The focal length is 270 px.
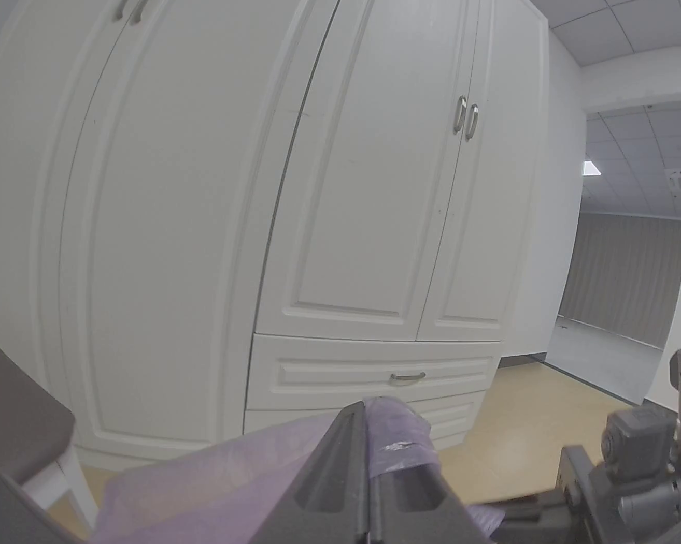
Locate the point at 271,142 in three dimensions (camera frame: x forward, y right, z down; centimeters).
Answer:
(46.5, -13.2, -24.0)

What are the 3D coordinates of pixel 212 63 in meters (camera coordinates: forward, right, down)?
(0.396, -0.246, -0.383)

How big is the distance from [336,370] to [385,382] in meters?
0.147

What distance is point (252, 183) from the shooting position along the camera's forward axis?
0.469 metres

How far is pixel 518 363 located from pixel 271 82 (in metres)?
2.364

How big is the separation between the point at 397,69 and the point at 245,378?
0.758m

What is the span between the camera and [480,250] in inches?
27.15

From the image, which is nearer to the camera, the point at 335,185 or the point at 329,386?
the point at 335,185

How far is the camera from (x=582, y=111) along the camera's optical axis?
165.6 cm

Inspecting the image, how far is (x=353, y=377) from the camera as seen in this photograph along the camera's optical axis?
0.615 metres

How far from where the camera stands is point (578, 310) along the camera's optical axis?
165.53 inches

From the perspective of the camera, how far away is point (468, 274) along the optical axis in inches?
27.18

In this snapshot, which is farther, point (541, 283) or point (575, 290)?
point (575, 290)

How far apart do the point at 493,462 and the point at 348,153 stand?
3.643 ft

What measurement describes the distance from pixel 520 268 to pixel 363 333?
583mm

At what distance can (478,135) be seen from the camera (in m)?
0.618

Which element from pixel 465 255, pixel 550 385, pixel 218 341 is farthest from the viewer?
pixel 550 385

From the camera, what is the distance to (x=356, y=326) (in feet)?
1.954

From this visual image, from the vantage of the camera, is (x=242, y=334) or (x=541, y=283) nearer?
(x=242, y=334)

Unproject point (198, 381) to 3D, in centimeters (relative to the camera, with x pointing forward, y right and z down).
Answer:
(50.0, -29.6, 22.3)

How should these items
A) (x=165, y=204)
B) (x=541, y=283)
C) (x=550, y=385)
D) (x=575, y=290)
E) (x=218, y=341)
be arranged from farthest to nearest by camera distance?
(x=575, y=290), (x=541, y=283), (x=550, y=385), (x=218, y=341), (x=165, y=204)

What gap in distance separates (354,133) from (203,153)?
293 mm

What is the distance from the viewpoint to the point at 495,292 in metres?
0.744
